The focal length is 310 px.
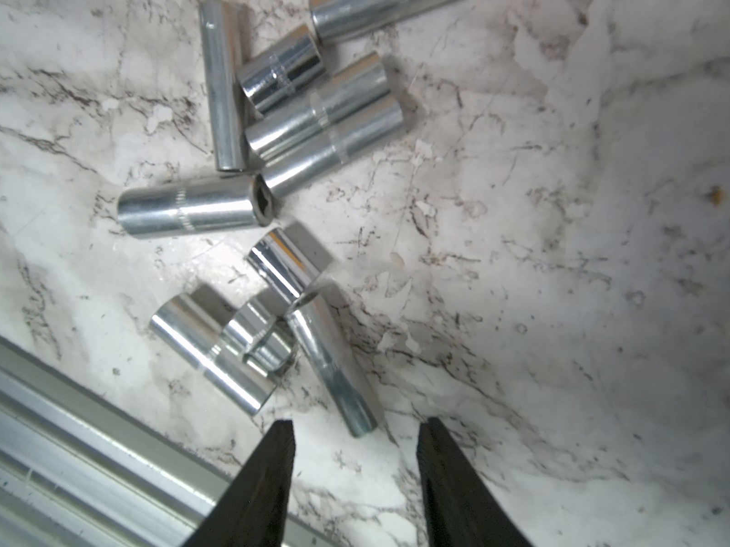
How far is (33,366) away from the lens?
0.13 metres

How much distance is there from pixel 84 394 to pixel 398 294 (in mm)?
145

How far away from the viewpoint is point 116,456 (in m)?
0.14

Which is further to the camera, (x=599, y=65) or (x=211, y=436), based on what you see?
(x=211, y=436)

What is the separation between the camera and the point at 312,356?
10.6cm

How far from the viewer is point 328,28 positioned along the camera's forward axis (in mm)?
91

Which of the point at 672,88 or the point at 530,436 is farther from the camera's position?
the point at 530,436

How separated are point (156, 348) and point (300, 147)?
0.10 meters

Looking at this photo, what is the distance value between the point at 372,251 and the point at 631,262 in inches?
3.37

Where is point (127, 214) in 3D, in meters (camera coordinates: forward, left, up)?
(0.099, 0.079, 0.018)

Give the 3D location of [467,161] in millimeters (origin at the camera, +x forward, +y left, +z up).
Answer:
(102, -34, 35)

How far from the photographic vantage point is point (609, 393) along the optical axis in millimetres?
111

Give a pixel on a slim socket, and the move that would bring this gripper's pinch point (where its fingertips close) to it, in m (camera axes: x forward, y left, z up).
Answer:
[331,364], offset (0.010, 0.010, 0.019)

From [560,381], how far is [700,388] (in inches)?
1.74

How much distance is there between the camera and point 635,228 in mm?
101

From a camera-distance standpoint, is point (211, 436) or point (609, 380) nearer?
point (609, 380)

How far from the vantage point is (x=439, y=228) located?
0.11m

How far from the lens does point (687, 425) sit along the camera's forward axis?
110 millimetres
